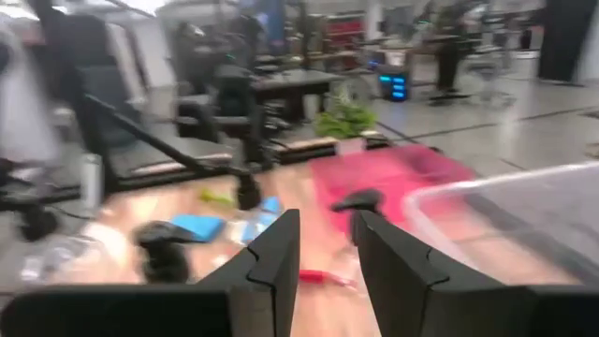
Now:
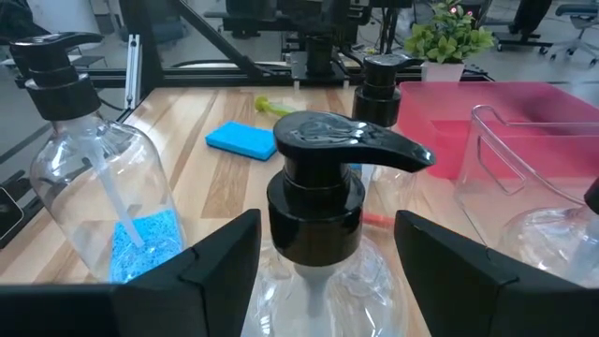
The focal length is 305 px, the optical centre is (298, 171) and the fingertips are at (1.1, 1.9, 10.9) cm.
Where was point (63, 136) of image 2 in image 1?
[34, 252]
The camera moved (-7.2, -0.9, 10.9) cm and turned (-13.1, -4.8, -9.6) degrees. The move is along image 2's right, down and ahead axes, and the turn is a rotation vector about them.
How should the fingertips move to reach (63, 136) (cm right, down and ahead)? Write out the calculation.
In image 1: (34, 252)
Lens distortion: small
Corrected for the turn = (34, 252) rotated by (13.1, 4.8, 9.6) degrees = (76, 139)
Disparity in x = 76 − 63 = 13 px
Pixels from centre = 76 − 298 = -222 px
Depth = (focal length × move right − pixels from centre × move ahead) ÷ disparity = (305 × (-7.2) − (-222) × 10.9) ÷ 13 = (-2196 − (-2419.8)) ÷ 13 = 223.8 ÷ 13 = 17.2 cm
Right of the camera ≈ -13.4 cm
Down from the camera ≈ -2.0 cm
From the fingertips = (right, down, depth) − fingertips = (-13.4, -2.0, 17.2) − (1.1, 1.9, 10.9) = (-14.5, -3.9, 6.3) cm
Between the fingers? no
